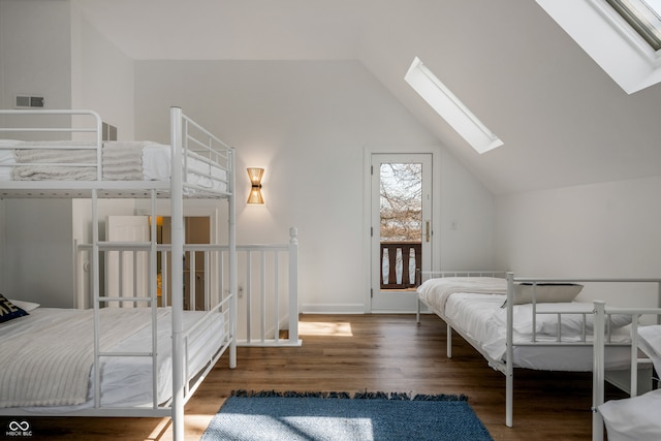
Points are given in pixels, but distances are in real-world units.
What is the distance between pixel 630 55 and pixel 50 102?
402 cm

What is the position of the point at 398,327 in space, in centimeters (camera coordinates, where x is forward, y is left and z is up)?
(423, -68, -108)

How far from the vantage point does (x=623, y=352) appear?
226 cm

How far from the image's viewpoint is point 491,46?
2.62m

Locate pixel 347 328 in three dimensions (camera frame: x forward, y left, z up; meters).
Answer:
(4.20, -0.17, -1.09)

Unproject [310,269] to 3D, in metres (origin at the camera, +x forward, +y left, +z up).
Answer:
(4.77, 0.23, -0.55)

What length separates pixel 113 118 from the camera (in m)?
4.21

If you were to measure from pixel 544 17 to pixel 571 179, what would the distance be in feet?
5.12

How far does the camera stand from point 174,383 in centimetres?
198

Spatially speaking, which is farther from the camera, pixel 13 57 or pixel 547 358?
pixel 13 57

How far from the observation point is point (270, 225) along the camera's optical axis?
15.6ft

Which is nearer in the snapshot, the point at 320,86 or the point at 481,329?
the point at 481,329

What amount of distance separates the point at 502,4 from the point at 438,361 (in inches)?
98.4

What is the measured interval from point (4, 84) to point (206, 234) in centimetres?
221

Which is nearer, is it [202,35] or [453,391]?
[453,391]

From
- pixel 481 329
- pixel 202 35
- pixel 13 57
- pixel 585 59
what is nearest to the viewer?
pixel 585 59

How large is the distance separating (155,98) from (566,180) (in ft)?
13.8

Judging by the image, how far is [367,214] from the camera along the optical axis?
4.78 m

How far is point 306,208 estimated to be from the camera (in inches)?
187

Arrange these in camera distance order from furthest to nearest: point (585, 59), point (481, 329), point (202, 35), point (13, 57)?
point (202, 35) → point (13, 57) → point (481, 329) → point (585, 59)

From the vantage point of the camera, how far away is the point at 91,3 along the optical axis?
347cm

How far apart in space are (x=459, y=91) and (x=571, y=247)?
1541mm

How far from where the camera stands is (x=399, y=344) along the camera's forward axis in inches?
146
